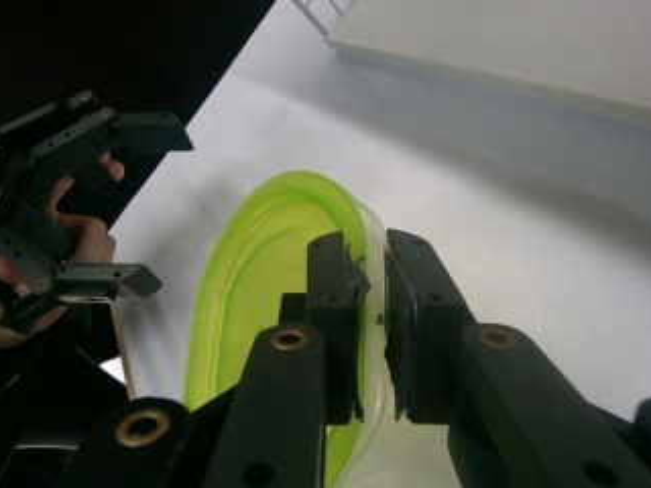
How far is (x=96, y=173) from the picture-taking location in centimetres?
26.7

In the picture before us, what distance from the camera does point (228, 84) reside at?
391 mm

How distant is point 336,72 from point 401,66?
5.9 cm

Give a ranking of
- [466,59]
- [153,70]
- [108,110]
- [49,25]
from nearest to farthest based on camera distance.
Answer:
[466,59]
[108,110]
[49,25]
[153,70]

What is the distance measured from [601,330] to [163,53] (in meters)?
1.16

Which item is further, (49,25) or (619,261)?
(49,25)

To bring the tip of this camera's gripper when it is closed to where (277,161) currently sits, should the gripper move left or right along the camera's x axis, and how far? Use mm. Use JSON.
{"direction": "left", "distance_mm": 40}

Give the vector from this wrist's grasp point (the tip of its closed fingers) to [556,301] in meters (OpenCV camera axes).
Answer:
(0.068, 0.013, 0.034)

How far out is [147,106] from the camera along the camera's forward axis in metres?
1.10

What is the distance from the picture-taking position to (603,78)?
15.0 centimetres

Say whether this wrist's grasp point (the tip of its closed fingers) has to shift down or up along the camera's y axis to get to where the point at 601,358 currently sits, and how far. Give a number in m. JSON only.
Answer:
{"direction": "down", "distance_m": 0.028}

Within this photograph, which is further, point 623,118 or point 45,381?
point 45,381

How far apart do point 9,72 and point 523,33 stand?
108.4 centimetres

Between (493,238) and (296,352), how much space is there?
12.4cm

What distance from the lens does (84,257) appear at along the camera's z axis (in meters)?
0.28

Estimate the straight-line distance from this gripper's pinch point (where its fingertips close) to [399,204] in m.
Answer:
0.10

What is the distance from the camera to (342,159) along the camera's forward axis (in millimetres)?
247

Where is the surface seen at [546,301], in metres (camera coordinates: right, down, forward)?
(0.075, 0.020, 0.149)

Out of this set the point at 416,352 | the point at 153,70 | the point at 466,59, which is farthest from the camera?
the point at 153,70

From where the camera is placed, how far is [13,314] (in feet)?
0.70

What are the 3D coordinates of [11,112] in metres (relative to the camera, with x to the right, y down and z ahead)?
(-0.675, -0.282, 0.944)

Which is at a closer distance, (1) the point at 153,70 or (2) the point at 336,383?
(2) the point at 336,383

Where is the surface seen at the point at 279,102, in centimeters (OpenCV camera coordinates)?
(-3.3, -10.2, 31.9)

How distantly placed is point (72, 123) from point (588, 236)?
0.875 feet

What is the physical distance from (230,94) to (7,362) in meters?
0.27

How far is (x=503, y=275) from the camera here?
16.2 centimetres

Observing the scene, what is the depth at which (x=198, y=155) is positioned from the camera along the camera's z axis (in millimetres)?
372
